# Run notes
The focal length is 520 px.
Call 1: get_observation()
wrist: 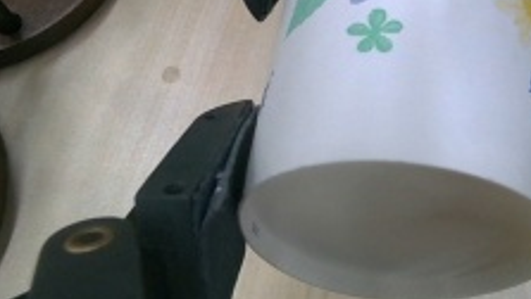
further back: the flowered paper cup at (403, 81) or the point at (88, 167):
the point at (88, 167)
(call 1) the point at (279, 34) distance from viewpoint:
88 millimeters
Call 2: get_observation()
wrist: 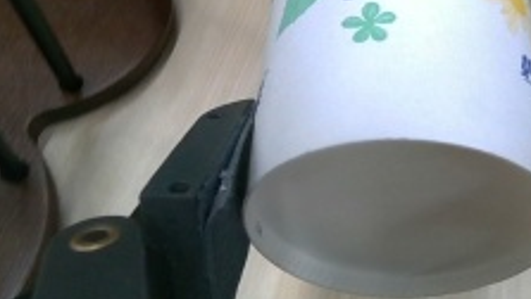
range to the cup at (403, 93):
64 millimeters
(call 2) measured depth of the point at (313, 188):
73 millimeters
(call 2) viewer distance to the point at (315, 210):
77 millimeters
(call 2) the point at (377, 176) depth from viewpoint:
68 millimeters
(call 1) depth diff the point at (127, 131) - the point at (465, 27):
115 millimeters
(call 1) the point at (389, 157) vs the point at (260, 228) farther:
the point at (260, 228)
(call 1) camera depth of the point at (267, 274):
168 millimeters
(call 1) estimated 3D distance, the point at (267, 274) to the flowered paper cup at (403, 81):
115 millimeters
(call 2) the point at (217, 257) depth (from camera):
73 millimeters
